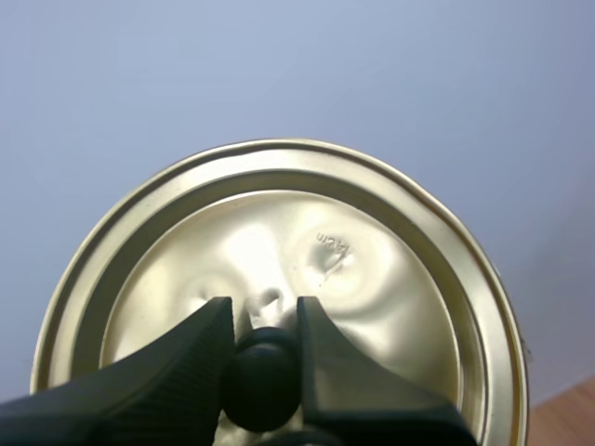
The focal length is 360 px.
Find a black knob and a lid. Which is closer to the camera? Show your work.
Black knob: pixel (261, 376), depth ≈ 11.0 cm
Lid: pixel (270, 222), depth ≈ 14.9 cm
Comparison: 11.0 < 14.9
Closer to the camera: black knob
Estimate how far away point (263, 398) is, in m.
0.108
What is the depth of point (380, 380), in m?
0.068
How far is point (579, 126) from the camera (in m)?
0.373
